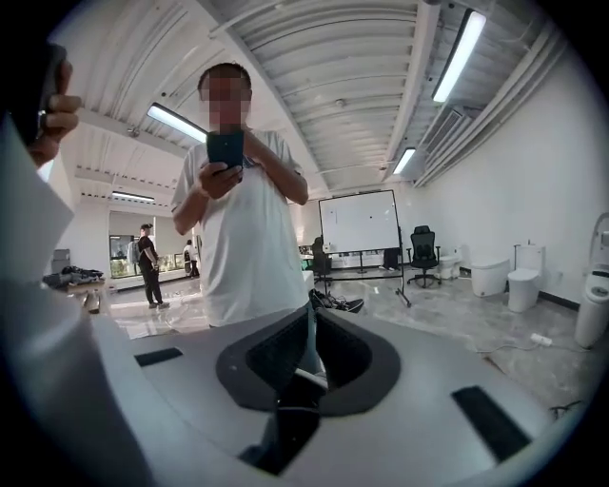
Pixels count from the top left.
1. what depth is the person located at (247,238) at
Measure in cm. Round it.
about 41 cm
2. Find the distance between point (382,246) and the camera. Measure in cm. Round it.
about 204 cm
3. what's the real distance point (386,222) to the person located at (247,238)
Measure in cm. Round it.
about 216 cm
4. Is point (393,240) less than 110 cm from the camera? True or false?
false
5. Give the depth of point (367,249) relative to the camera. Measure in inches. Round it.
about 83 in
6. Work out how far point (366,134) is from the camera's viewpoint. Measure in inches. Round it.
about 87 in
